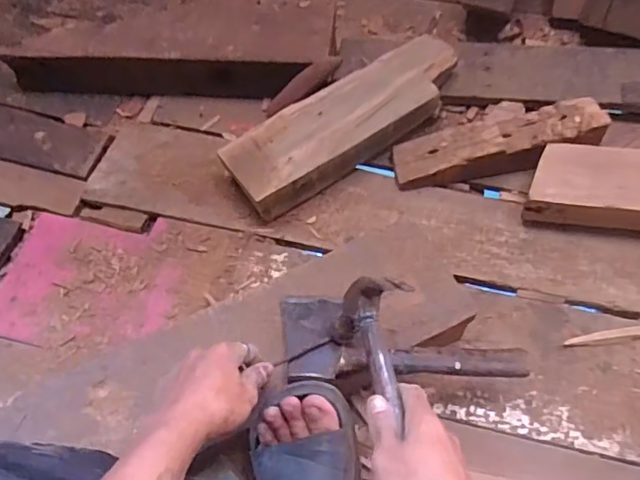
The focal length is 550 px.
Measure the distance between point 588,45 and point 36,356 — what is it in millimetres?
938

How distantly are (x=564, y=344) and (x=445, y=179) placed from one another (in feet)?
0.878

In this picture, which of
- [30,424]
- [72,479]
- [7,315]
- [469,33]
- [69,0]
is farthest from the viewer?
[69,0]

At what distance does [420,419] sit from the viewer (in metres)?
0.433

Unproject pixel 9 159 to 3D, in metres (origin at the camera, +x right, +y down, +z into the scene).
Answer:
(-0.473, -0.122, 0.847)

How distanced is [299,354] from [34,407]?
0.957 ft

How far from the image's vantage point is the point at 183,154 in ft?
2.724

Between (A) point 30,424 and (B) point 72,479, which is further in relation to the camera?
(A) point 30,424

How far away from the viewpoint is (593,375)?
0.648 m

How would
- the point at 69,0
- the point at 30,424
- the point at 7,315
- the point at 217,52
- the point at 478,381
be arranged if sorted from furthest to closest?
the point at 69,0 → the point at 217,52 → the point at 7,315 → the point at 478,381 → the point at 30,424

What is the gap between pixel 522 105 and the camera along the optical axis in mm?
813

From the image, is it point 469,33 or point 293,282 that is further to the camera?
point 469,33

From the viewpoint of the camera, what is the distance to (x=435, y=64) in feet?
2.590

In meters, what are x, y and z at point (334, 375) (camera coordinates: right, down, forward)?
(0.015, 0.140, 0.569)

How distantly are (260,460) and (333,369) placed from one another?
11.7cm

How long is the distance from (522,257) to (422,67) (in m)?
0.304

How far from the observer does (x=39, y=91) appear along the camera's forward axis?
2.966ft

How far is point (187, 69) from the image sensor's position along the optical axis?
0.839 meters

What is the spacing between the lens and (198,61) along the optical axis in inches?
32.19

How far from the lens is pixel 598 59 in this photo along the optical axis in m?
0.834

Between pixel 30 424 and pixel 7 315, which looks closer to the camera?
pixel 30 424

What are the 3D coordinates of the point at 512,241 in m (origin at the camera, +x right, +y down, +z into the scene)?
(0.260, 0.002, 0.735)

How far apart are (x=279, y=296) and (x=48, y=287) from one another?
1.095 ft
